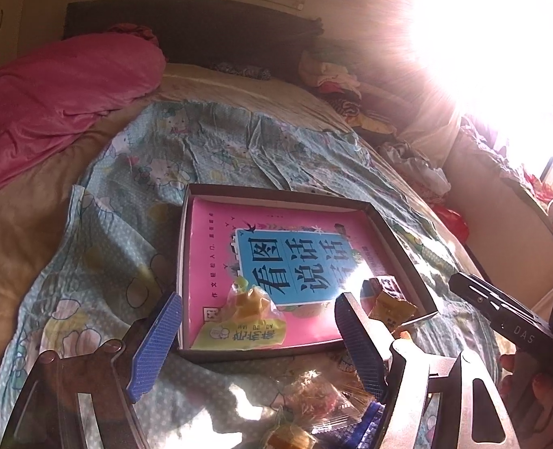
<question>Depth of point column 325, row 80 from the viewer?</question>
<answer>Roughly 147.3 centimetres from the viewpoint.</answer>
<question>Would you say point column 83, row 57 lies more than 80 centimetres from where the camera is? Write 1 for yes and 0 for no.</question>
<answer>0</answer>
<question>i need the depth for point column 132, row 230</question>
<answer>It's about 24.2 centimetres away.</answer>
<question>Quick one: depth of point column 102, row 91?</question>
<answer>Roughly 46.6 centimetres from the viewpoint.</answer>
